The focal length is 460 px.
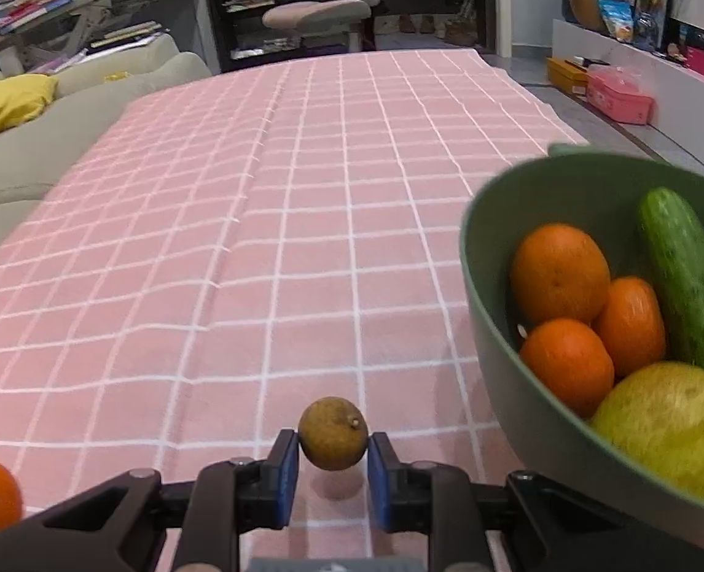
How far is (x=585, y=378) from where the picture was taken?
0.519 feet

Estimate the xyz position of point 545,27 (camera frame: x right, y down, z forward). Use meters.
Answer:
(1.193, -1.631, 2.346)

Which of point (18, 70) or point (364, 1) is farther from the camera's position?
point (364, 1)

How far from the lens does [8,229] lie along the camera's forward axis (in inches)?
17.58

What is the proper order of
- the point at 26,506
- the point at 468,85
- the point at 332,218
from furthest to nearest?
the point at 468,85 > the point at 332,218 > the point at 26,506

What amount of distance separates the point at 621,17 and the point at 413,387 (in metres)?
2.31

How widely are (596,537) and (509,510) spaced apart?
2.5 centimetres

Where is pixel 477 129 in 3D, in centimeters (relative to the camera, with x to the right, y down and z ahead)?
(12.9, -16.4, 44.7)

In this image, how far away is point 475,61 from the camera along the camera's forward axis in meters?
0.71

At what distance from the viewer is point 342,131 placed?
0.47m

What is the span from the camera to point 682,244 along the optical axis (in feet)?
0.55

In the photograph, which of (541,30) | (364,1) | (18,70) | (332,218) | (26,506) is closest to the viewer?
(26,506)

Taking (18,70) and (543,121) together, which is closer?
(543,121)

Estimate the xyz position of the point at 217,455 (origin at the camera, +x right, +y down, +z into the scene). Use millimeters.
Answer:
(-59, 73, 185)

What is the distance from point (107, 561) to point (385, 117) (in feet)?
1.64

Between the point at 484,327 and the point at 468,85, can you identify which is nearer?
the point at 484,327

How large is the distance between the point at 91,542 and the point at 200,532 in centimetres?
1.8

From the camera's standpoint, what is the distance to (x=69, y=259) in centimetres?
33.5

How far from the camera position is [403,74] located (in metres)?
0.64

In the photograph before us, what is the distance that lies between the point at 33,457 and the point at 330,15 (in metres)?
1.99

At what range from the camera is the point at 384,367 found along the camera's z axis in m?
0.22

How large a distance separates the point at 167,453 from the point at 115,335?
0.10 metres

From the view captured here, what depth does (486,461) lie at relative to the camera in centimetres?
17.3
